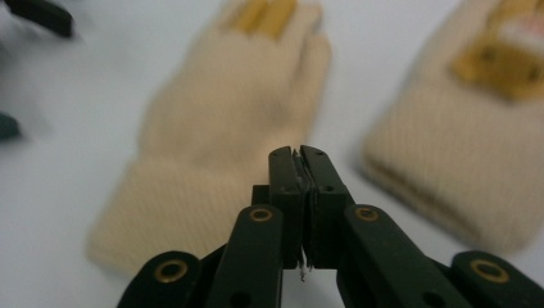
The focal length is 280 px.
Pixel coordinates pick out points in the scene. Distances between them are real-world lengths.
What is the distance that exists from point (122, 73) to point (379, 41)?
0.18 meters

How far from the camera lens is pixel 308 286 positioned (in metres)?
0.12

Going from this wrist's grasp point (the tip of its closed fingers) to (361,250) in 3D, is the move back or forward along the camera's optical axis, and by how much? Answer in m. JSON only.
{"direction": "back", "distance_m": 0.053}

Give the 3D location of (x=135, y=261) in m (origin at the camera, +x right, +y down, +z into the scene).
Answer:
(-0.066, 0.052, 0.134)

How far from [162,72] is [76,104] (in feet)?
0.21

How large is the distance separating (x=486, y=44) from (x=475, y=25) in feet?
0.12

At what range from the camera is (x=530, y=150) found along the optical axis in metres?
0.12

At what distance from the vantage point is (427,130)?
0.440ft

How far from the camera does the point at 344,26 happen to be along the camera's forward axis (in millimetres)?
199

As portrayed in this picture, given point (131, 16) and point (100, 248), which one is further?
point (131, 16)

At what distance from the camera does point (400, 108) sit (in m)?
0.15

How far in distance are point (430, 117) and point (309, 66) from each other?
77 mm

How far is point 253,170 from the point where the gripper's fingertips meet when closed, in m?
0.04

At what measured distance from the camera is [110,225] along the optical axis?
143 mm

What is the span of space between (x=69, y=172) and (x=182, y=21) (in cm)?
14.0

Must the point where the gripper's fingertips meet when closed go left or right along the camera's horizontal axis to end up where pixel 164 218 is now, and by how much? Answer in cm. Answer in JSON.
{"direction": "left", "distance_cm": 6.3}

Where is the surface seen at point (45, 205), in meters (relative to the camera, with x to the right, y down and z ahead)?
(-0.130, 0.030, 0.160)

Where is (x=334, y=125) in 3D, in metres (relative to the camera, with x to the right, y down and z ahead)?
(0.036, -0.016, 0.160)

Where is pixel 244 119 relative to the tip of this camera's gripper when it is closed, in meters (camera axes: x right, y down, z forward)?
(-0.024, -0.025, 0.043)

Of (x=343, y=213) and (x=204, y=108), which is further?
(x=204, y=108)

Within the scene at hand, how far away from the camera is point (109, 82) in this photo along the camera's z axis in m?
0.20

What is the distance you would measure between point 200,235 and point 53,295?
8.6 centimetres

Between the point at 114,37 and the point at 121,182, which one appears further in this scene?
the point at 114,37

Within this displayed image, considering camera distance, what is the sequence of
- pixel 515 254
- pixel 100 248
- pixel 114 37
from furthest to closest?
pixel 114 37
pixel 100 248
pixel 515 254

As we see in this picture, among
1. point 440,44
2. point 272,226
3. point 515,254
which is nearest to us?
point 272,226

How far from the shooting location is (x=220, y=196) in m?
0.13

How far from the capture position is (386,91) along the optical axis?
0.549ft
